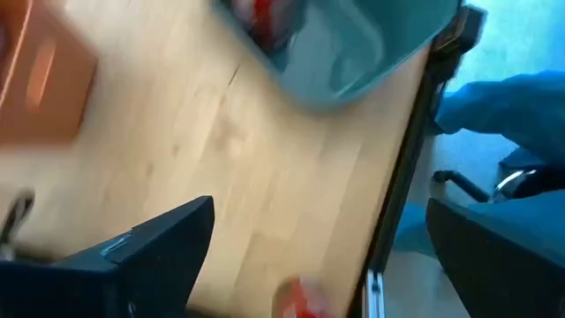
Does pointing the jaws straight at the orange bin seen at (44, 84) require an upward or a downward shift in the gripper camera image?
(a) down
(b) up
b
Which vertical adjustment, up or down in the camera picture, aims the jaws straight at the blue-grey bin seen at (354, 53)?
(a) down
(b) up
b
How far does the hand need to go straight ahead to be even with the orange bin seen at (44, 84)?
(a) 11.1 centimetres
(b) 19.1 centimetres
b
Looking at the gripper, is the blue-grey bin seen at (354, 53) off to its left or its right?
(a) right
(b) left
a
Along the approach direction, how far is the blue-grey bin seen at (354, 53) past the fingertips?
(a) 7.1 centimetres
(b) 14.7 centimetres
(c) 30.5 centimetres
c
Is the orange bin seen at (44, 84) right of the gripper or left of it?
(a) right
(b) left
b
